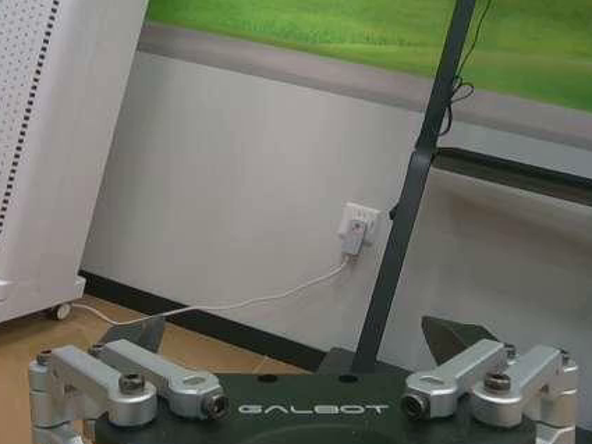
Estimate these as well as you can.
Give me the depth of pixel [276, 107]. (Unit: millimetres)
1391 mm
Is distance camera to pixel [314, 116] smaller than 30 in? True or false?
false
